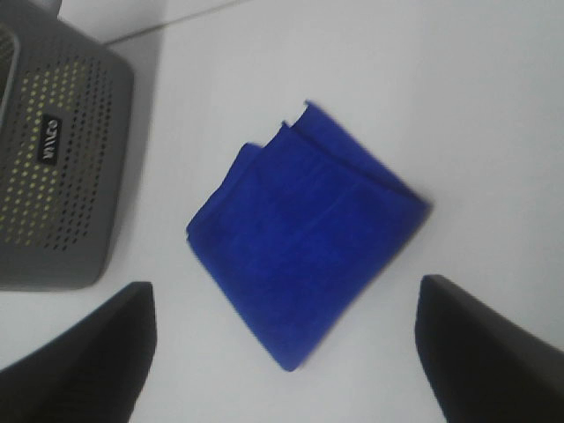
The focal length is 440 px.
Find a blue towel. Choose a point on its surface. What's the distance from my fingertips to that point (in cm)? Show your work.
Where the fingertips would meet: at (282, 310), depth ≈ 12.0 cm
Blue towel: at (306, 216), depth ≈ 38.0 cm
Ahead = object depth - fingertip depth = 38.0 - 12.0 = 26.0 cm
Right of the fingertips ≈ 2.1 cm
Down from the fingertips ≈ -1.4 cm
Straight-line distance = sqrt(ahead^2 + right^2 + down^2) = sqrt(26.0^2 + 2.1^2 + (-1.4)^2) = 26.1 cm
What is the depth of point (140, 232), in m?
0.487
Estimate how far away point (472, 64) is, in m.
0.358
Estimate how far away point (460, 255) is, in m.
0.327
